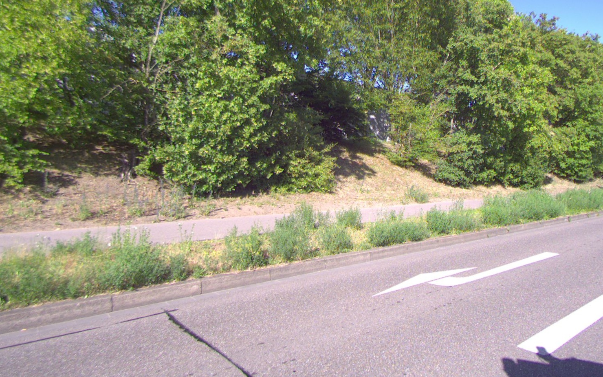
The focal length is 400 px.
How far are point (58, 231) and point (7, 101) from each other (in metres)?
3.00

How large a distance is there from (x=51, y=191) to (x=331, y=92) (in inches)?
419

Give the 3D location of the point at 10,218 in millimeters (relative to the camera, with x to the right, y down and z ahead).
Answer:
(-5357, 516, 7896)

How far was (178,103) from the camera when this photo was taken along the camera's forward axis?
393 inches

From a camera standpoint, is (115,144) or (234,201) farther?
(115,144)

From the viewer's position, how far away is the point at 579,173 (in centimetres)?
2704

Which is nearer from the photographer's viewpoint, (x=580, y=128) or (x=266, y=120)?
(x=266, y=120)

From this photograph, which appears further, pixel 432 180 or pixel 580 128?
pixel 580 128

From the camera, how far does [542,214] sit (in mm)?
11189

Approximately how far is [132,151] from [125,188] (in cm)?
170

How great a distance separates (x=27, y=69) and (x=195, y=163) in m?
3.88

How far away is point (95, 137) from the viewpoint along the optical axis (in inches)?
479

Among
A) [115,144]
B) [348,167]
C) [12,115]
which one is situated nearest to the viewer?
[12,115]

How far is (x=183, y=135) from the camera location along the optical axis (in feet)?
33.1

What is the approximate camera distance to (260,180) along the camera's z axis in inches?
497

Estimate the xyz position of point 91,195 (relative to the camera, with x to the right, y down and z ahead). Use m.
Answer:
(-4.75, 0.14, 9.52)

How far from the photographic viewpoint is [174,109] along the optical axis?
1005cm

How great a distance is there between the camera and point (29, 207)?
827cm

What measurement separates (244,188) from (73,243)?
243 inches

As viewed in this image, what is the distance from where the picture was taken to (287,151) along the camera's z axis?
40.2 feet

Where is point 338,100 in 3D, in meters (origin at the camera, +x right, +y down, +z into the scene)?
(1.58, -3.62, 16.98)

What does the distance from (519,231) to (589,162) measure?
22092mm

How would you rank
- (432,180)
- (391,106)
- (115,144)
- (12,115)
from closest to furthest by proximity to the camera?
1. (12,115)
2. (115,144)
3. (432,180)
4. (391,106)
